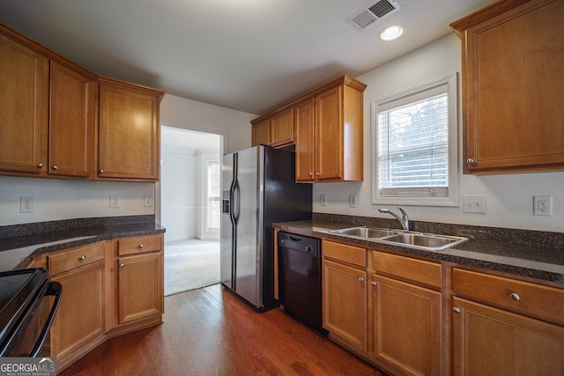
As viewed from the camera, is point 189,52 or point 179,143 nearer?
point 189,52

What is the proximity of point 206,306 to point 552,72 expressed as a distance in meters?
3.17

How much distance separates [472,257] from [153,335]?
2.41 m

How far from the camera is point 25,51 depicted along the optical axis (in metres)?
1.62

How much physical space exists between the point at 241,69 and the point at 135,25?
0.89m

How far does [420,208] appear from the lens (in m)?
2.01

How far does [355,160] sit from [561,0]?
4.88 feet

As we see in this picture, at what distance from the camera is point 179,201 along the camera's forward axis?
240 inches

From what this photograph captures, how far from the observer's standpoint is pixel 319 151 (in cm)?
244

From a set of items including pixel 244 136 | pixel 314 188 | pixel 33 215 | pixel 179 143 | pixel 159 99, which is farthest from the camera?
pixel 179 143

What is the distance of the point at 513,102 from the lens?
1325mm

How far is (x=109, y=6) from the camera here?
154 cm

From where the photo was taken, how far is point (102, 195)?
2.45m

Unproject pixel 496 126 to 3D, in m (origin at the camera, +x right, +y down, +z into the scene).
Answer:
(1.21, -0.35, 1.38)

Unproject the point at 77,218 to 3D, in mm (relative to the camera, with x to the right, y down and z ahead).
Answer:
(-1911, 289, 2283)

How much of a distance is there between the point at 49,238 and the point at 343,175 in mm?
2354

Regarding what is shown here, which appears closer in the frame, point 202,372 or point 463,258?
point 463,258

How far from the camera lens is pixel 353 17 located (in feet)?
5.39

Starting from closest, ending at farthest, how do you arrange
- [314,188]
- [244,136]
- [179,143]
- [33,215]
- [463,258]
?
[463,258] < [33,215] < [314,188] < [244,136] < [179,143]

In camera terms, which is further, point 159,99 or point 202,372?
point 159,99

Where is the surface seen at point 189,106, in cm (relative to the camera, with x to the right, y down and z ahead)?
(-115, -102, 303)

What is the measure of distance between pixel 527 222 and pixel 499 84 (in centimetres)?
86

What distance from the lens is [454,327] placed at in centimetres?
128
